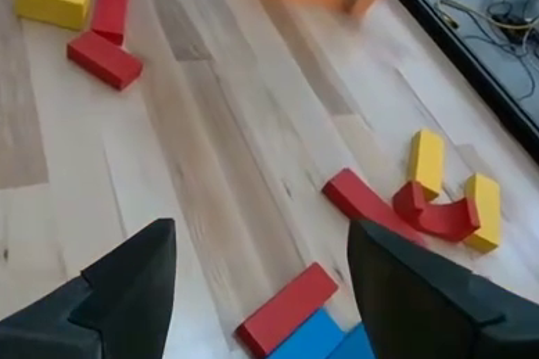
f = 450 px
which way to slide the red block at x=269, y=326 so it lines up with the gripper, left or right in the photo?
left
In which vertical direction within the image would the gripper move away from the red block at x=269, y=326?
up
